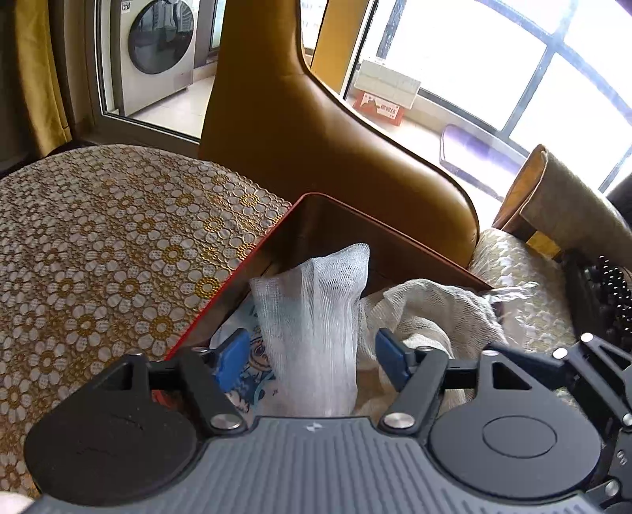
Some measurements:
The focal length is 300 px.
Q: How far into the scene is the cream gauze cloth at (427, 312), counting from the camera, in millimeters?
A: about 173 millimeters
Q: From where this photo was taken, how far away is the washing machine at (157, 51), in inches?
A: about 43 inches
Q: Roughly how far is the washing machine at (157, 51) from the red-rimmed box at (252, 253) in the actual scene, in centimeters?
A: about 163 centimeters
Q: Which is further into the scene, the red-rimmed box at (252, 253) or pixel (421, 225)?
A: pixel (421, 225)
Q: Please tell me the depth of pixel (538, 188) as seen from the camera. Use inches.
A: about 15 inches
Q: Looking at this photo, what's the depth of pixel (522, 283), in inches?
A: about 15 inches
